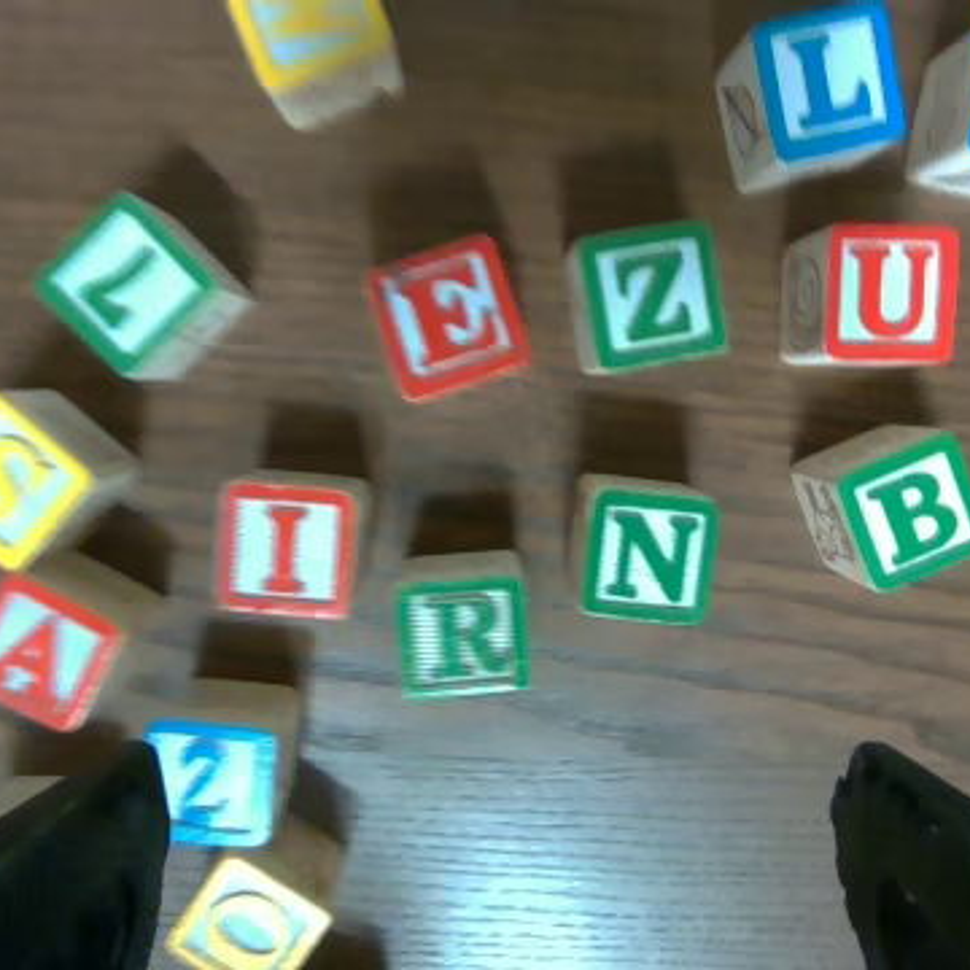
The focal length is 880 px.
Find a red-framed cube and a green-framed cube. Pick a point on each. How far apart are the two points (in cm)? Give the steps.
Red-framed cube: at (443, 297), depth ≈ 19.2 cm
Green-framed cube: at (138, 286), depth ≈ 19.0 cm
Gap in the image plane ≈ 6.6 cm
Depth gap = 19.2 - 19.0 = 0.2 cm
Total distance = √(gap in the image plane² + depth gap²) = √(6.6² + 0.2²) = 6.6 cm
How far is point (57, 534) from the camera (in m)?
0.203
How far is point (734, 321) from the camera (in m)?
0.225
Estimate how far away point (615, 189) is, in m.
0.220
